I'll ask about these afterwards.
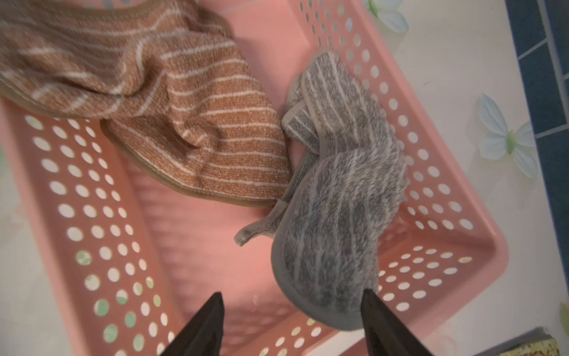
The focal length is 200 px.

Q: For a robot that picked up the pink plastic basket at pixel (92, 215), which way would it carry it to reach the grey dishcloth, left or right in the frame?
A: right
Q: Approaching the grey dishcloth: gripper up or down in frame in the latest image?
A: up
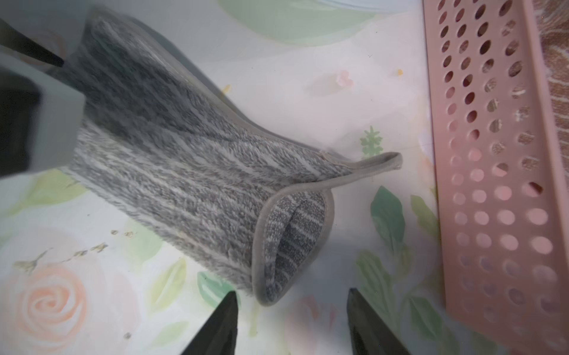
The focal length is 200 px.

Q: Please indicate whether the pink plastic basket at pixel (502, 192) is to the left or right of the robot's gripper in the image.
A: right
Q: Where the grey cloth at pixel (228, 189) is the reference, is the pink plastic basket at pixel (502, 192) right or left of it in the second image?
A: right
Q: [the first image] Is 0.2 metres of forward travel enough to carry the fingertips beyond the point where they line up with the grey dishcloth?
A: yes
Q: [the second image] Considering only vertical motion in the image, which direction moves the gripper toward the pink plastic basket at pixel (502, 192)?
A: up
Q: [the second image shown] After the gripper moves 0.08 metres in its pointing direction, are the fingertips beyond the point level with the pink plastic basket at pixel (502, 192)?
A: yes
